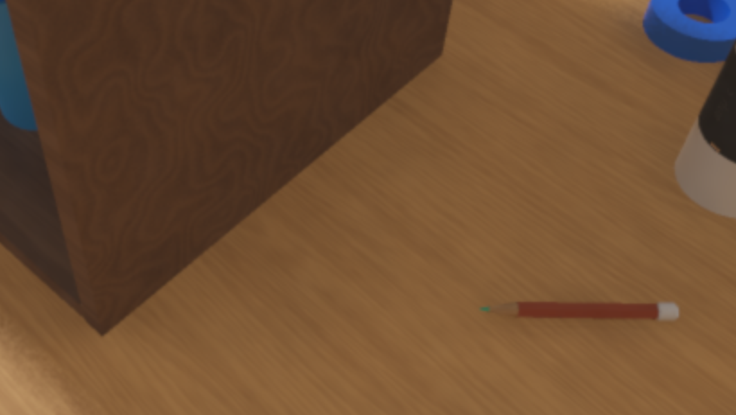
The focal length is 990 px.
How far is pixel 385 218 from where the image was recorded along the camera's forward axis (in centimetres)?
57.9

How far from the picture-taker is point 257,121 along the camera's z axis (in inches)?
20.43

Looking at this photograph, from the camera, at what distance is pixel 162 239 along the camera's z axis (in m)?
0.51

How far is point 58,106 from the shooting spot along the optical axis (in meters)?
0.38

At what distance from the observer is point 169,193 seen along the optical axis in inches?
19.15

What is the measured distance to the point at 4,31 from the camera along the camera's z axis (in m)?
0.51

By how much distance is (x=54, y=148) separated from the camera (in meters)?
0.40

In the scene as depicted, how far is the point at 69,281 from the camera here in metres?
0.51

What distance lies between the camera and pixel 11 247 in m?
0.53
